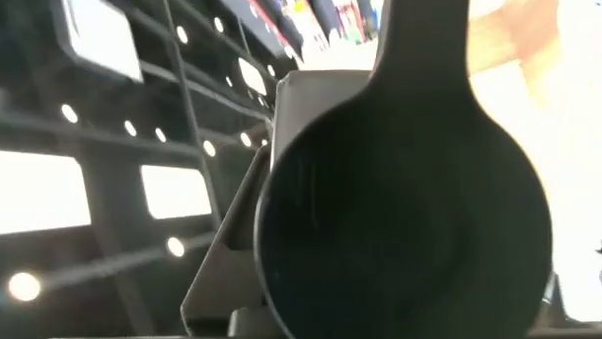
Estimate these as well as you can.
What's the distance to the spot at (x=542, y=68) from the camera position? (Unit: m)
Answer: 0.677 metres
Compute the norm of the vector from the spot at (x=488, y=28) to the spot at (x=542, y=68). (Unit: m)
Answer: 0.161 metres
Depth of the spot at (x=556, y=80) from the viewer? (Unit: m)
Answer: 0.644 metres
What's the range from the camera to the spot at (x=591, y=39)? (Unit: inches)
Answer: 16.9 inches
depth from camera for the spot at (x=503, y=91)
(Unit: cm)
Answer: 77.0 centimetres
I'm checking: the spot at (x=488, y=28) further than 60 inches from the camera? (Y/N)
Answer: N
